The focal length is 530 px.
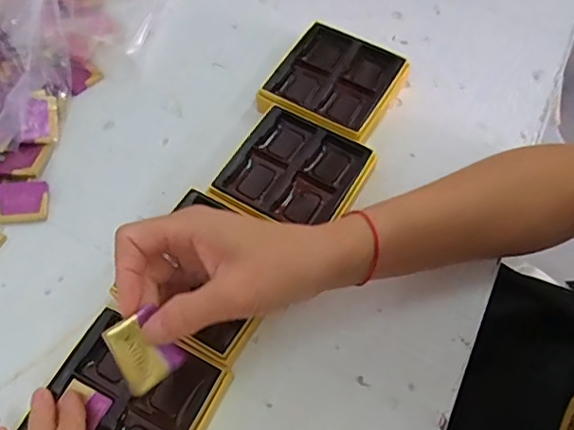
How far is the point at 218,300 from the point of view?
0.278 metres

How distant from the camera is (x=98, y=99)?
1.554ft

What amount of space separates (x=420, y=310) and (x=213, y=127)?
0.231 meters

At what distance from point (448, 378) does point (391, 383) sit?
0.128ft

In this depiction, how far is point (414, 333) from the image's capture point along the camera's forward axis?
14.72 inches

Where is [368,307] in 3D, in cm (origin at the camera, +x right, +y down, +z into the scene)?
(5.9, 6.7, 38.2)

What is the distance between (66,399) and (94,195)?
0.169m

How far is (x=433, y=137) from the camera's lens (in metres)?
0.449

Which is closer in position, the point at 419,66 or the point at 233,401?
the point at 233,401

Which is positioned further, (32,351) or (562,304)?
(562,304)

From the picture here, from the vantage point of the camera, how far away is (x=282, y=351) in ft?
1.202

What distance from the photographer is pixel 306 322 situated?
1.235 ft

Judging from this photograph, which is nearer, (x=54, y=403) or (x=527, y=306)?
(x=54, y=403)

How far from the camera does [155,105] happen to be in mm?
476

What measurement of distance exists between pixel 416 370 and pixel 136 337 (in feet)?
0.623

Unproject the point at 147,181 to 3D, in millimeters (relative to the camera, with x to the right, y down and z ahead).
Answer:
(-116, -28, 440)

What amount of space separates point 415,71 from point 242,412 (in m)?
0.332

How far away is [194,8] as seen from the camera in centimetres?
53.1

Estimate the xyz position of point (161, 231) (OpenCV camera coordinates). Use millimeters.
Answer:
(-68, 9, 288)

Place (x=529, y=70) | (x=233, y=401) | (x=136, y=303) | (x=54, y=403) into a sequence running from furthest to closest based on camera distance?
(x=529, y=70) > (x=233, y=401) > (x=54, y=403) > (x=136, y=303)

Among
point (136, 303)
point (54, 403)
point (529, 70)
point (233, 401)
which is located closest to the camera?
point (136, 303)

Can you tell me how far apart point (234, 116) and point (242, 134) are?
0.073 ft

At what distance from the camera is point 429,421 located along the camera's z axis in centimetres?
34.6
